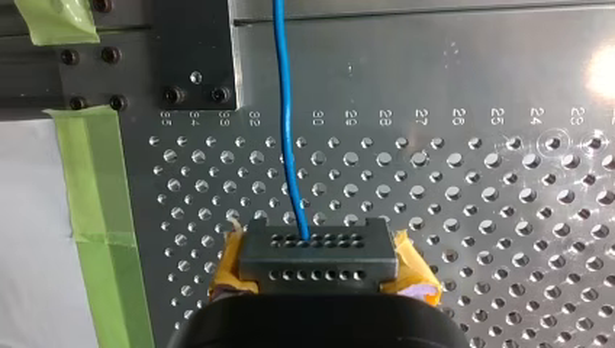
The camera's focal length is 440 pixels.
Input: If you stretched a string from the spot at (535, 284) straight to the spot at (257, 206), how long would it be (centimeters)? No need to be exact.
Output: 18 centimeters
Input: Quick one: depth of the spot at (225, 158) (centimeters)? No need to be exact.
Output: 28 centimeters
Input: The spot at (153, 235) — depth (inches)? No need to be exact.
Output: 12 inches
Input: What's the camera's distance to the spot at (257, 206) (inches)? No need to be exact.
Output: 11 inches
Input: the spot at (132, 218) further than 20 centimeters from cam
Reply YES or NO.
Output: YES
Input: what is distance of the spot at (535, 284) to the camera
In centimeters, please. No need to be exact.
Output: 26 centimeters
